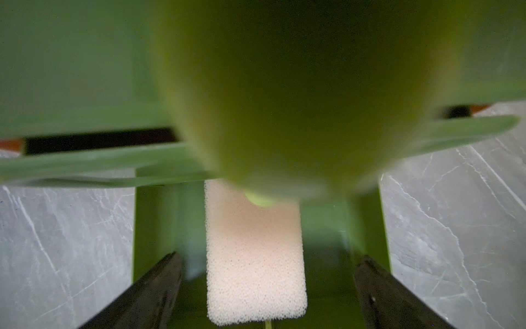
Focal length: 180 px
| the white sponge fingertip range | 60 mm |
